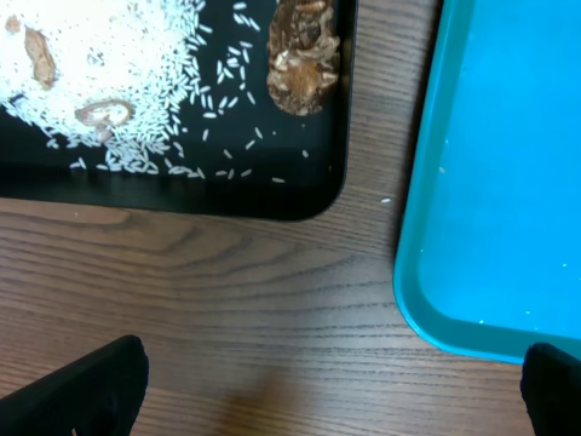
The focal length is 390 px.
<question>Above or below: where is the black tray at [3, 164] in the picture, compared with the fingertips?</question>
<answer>The black tray at [3, 164] appears above the fingertips in the picture.</answer>
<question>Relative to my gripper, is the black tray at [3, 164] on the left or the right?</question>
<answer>It's left for the black tray at [3, 164].</answer>
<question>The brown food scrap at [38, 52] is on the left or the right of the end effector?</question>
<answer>Left, as far as I can tell.</answer>
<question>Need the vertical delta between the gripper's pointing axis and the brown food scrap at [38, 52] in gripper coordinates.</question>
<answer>2.4in up in the wrist view.</answer>
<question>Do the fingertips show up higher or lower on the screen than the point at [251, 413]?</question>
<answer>In the photo, the fingertips appear higher than the point at [251, 413].</answer>
